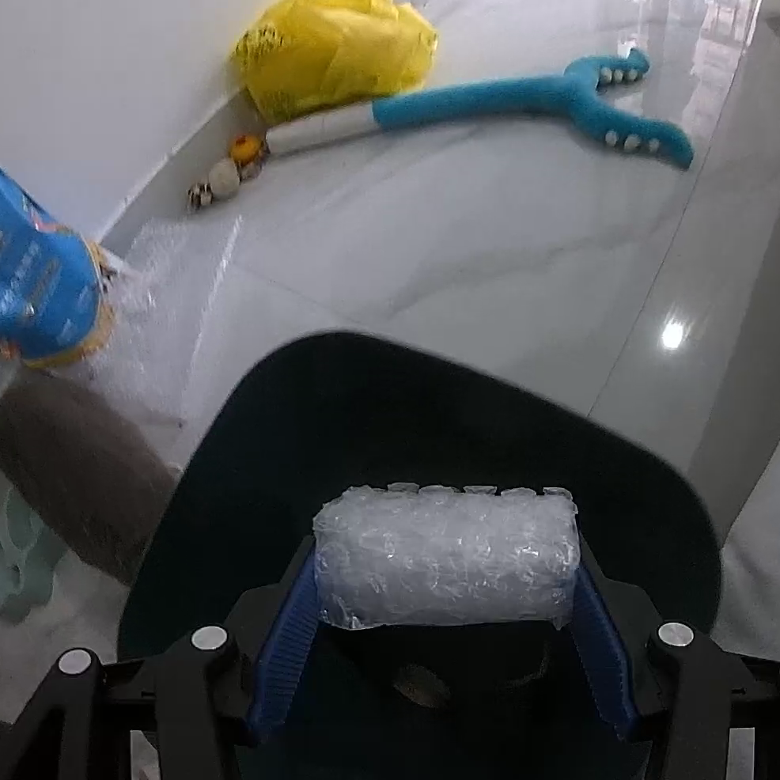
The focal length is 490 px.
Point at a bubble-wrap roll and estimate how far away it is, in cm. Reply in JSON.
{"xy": [410, 554], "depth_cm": 10.4}
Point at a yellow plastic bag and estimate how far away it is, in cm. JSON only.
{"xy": [335, 43], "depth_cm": 53.6}
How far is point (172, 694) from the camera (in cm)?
5.7
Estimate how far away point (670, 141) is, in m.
0.528
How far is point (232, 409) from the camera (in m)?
0.202
